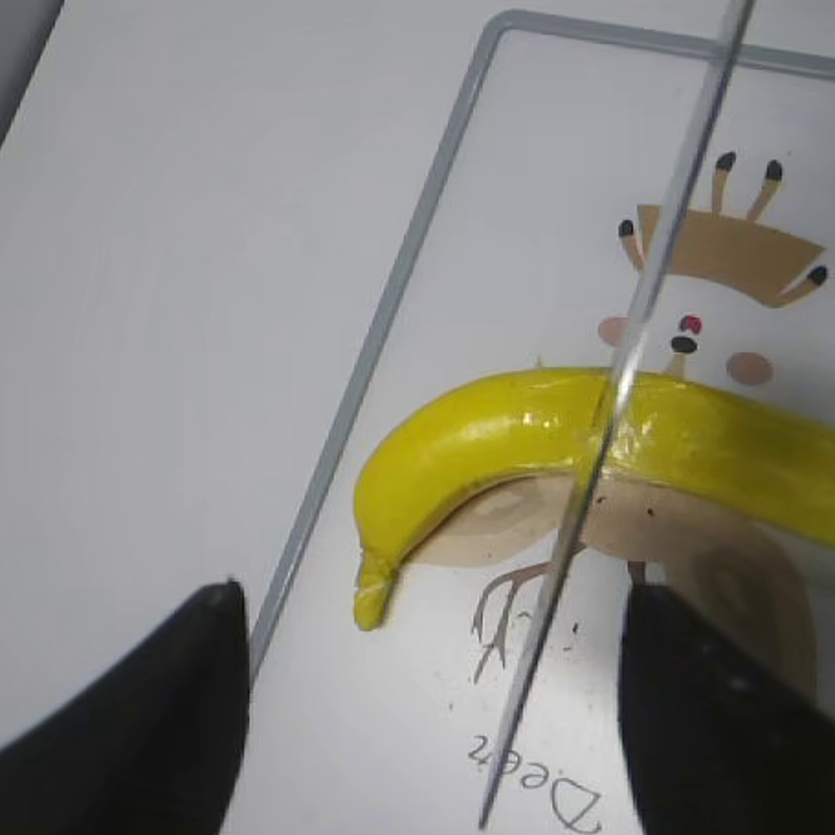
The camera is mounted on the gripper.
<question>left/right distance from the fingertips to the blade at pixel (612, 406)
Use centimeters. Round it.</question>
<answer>6 right</answer>
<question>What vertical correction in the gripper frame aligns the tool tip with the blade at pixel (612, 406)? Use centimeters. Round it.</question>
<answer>2 down</answer>
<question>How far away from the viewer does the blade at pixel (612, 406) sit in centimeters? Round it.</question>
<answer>27</answer>
